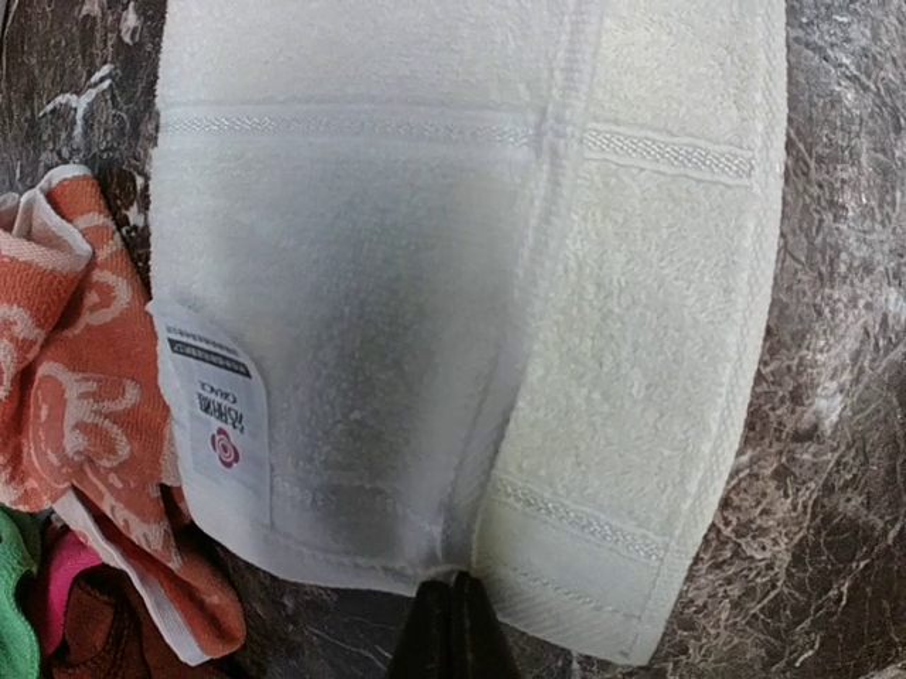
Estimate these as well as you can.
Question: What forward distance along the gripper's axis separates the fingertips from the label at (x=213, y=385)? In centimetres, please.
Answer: around 3.8 centimeters

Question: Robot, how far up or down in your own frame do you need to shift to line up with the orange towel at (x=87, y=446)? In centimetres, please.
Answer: up by 1.5 centimeters

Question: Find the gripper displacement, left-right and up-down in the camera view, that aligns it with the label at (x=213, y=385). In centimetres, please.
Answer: left by 6.1 centimeters, up by 3.0 centimeters

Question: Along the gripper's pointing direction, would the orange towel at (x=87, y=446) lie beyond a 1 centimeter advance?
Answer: yes

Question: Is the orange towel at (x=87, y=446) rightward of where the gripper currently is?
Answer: no

